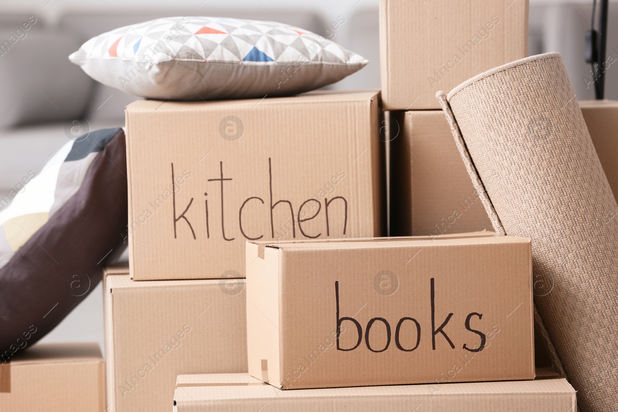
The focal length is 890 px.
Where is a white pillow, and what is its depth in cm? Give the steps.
Location: (214, 58)
Edge pixels: (68, 56), (365, 61)
Size in the image = √((365 - 68)² + (61 - 56)²) = 297 px
True size ≈ 43.8 cm
Distance from the camera = focal length × true size / size in the image = 890 × 43.8 / 297 = 131.3 cm
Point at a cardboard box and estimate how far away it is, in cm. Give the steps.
Location: (390, 311)
Edge pixels: (249, 316), (531, 306)
Size in the image = √((531 - 249)² + (316 - 306)²) = 282 px
True size ≈ 36.6 cm
Distance from the camera = focal length × true size / size in the image = 890 × 36.6 / 282 = 115.5 cm
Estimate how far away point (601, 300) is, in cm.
117.8
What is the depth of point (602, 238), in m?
1.187
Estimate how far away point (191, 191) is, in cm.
127.4
